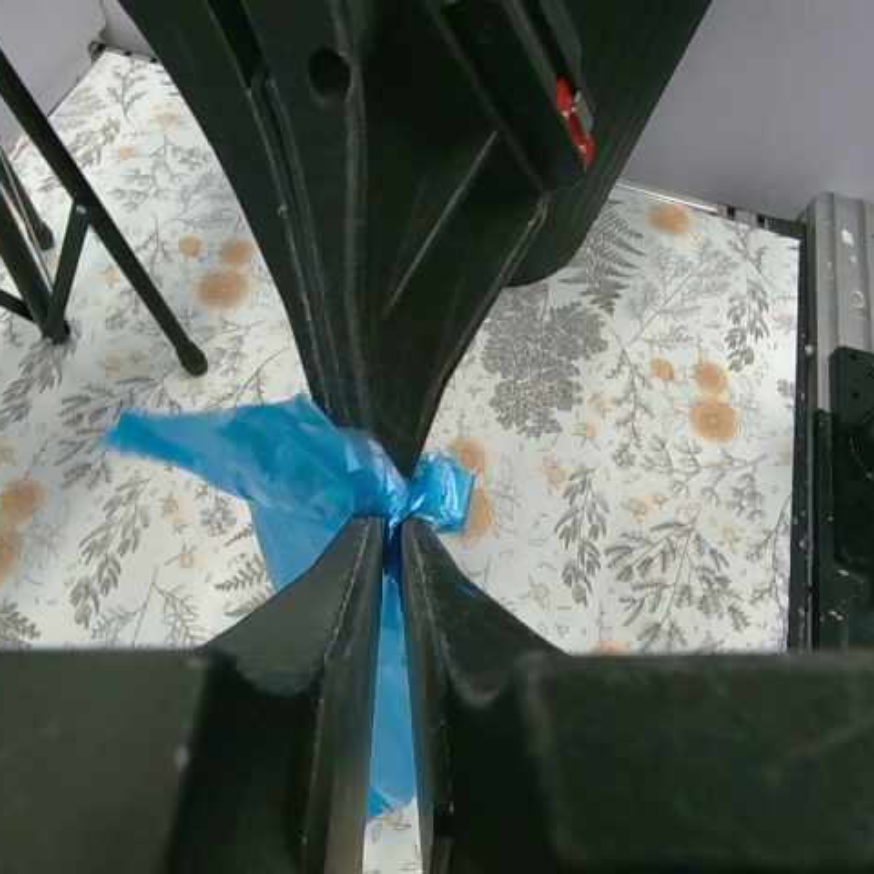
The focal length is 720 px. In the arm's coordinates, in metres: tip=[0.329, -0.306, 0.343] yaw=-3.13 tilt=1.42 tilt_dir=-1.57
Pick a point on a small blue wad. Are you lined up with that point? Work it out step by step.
Small blue wad: pixel (308, 474)
Spot straight below the gripper: (390, 529)
Error right in the image ≈ -0.017 m
Error up in the image ≈ 0.008 m
Image right, in the arm's axes = (cos(yaw), sin(yaw)) = (cos(-3.13), sin(-3.13)) = (-1.000, -0.012)
Image up, in the arm's axes = (-sin(yaw), cos(yaw)) = (0.012, -1.000)
Move = error right * image right + error up * image up = -0.017 * (-1.000, -0.012) + 0.008 * (0.012, -1.000) = (0.017, -0.008) m
New position = tip + move = (0.329, -0.306) + (0.017, -0.008) = (0.346, -0.314) m
Distance to move = sqrt(0.017^2 + (-0.008)^2) = 0.019 m
Lined up (within 0.02 m)? 0.019 < 0.02, so yes
